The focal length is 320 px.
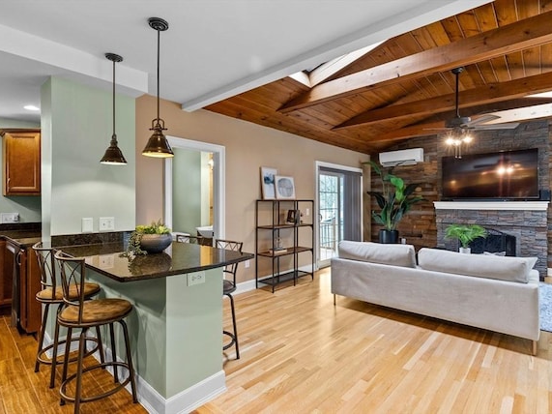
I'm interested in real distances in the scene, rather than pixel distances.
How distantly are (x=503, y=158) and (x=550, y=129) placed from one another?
2.63 ft

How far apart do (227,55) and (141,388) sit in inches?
99.7

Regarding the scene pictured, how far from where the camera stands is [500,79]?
4373mm

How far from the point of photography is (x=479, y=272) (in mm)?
2791

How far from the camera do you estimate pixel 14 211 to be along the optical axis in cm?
391

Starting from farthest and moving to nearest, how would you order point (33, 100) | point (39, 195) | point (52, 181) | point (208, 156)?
point (208, 156)
point (39, 195)
point (33, 100)
point (52, 181)

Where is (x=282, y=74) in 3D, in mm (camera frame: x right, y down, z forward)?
(64, -1191, 2860)

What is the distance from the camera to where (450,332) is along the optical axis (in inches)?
119

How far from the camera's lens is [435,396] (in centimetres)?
207

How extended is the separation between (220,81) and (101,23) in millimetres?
1177

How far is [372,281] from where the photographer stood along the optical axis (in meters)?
3.47

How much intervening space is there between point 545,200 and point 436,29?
3891 millimetres

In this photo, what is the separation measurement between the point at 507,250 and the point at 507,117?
2.30 m

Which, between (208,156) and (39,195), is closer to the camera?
(39,195)

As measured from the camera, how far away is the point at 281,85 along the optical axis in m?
3.91

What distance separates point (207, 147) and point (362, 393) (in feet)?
10.3

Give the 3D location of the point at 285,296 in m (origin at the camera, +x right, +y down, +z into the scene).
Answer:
(0.13, 1.18, 4.20)

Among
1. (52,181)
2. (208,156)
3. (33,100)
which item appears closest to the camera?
(52,181)

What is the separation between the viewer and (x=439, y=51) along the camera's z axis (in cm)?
304

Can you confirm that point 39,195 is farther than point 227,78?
Yes

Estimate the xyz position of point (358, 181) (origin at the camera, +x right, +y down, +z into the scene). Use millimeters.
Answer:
(1859, -579, 7115)

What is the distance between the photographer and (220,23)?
220 cm
